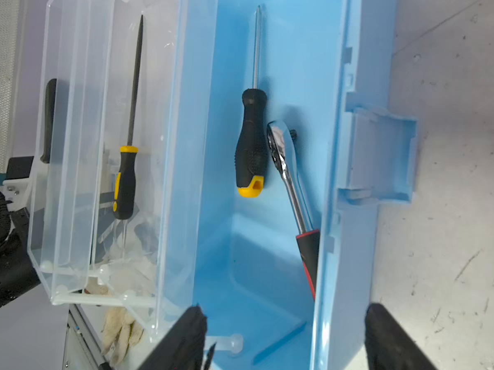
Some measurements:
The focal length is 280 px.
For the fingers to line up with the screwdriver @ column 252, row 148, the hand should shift 1.0 inches left.
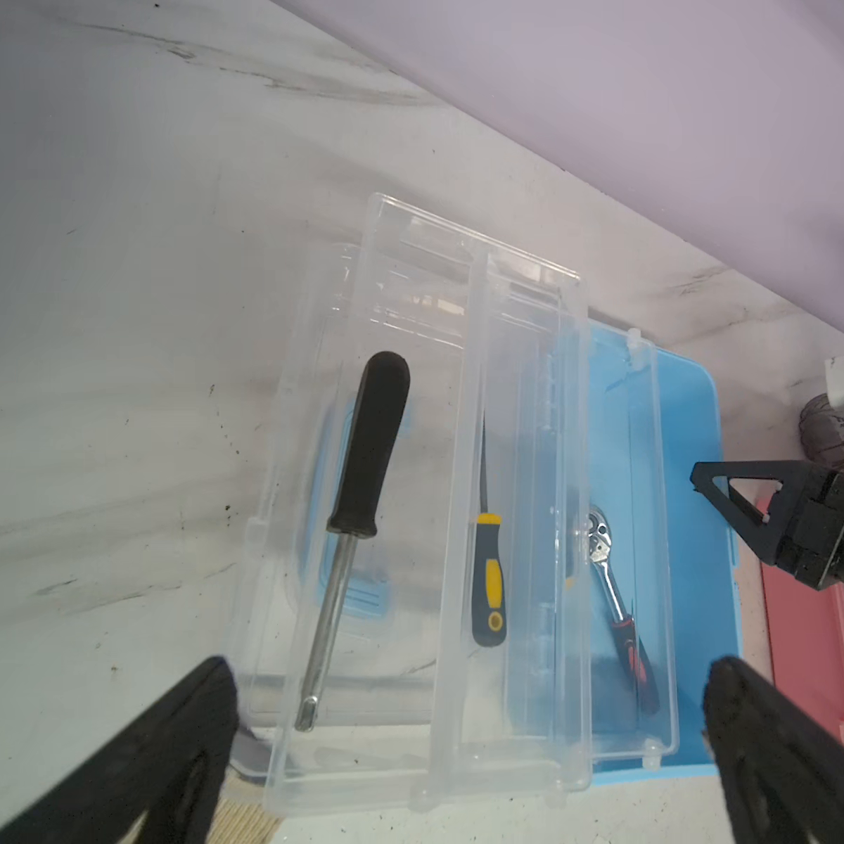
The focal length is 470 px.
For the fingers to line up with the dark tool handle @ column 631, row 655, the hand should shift 4.7 inches right.
